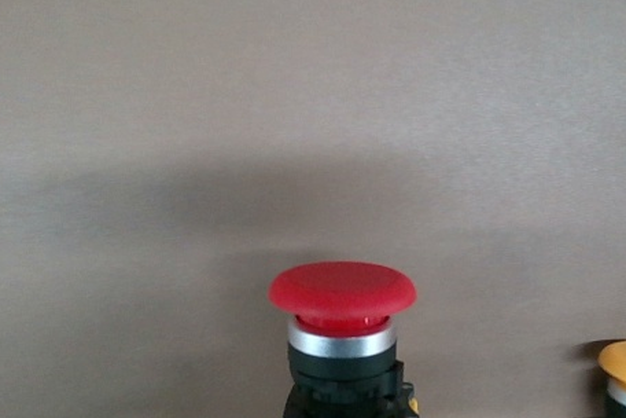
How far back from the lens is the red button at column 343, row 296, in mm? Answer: Somewhere near 136 mm.
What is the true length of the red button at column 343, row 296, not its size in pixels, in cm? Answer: I'd say 3.9 cm.
